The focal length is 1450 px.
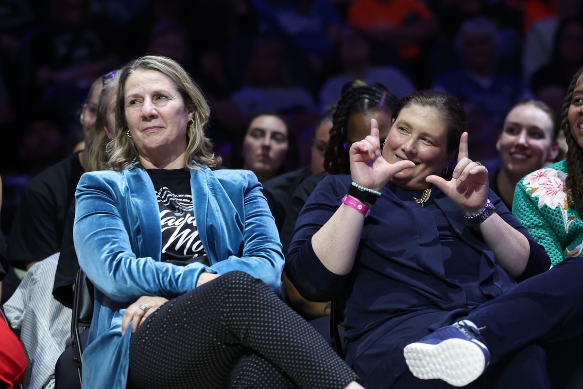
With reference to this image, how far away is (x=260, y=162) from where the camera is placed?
7.92m

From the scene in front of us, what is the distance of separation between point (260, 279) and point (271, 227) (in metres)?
0.65

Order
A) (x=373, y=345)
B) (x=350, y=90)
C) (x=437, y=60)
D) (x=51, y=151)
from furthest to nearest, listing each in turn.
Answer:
(x=437, y=60)
(x=51, y=151)
(x=350, y=90)
(x=373, y=345)

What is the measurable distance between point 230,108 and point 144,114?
5843mm

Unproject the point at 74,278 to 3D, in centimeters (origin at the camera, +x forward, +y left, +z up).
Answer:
(461, 69, -27)

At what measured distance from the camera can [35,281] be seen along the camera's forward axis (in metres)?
5.31

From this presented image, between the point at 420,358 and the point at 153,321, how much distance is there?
0.71 m

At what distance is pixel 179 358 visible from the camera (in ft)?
12.1

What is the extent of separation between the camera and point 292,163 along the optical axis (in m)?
8.09

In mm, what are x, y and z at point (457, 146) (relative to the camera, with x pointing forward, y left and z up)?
(4656, -534, 154)

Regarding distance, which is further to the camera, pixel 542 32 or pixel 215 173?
pixel 542 32

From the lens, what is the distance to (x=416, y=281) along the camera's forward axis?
13.6 feet

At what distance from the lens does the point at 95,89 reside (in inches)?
256

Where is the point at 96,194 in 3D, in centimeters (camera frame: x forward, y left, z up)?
(425, 57, 0)

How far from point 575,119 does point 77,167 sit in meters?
2.26

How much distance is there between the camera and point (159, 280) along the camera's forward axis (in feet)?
13.1

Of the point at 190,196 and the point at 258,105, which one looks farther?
the point at 258,105

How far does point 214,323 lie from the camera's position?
3627 millimetres

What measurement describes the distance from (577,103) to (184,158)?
139cm

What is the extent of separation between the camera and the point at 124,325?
392 cm

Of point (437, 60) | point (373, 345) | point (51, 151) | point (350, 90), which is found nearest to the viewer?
point (373, 345)

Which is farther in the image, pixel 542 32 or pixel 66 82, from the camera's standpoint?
pixel 542 32

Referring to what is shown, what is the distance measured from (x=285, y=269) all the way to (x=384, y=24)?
24.0 feet
